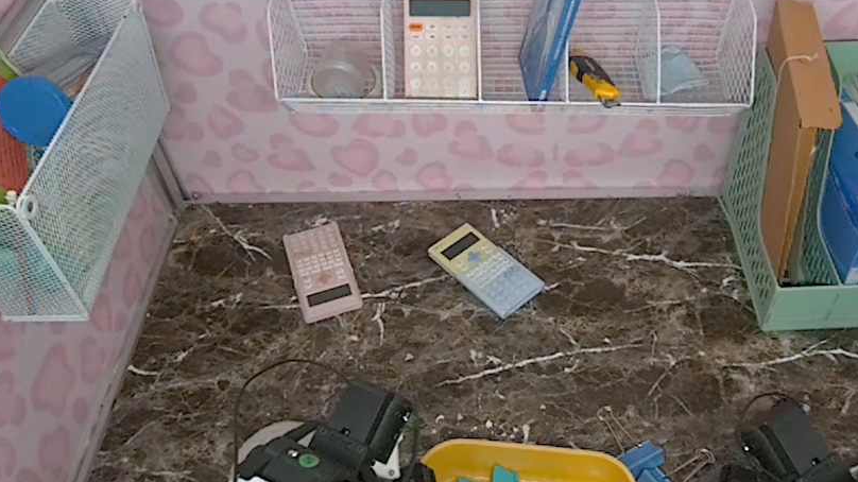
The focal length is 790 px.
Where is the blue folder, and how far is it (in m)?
(857, 176), 0.989 m
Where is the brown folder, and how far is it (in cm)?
(804, 100), 85.2 cm
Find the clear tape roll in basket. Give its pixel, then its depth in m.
(332, 79), 0.978 m
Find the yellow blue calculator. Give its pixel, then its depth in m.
(470, 256), 1.146 m
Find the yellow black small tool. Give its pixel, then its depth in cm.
(603, 86), 94.1 cm
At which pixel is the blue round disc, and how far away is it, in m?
(32, 110), 0.771 m
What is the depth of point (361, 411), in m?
0.67
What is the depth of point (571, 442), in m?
0.97
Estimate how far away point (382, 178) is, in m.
1.25
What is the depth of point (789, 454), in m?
0.67
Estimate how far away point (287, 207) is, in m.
1.23
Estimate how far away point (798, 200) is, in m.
0.91
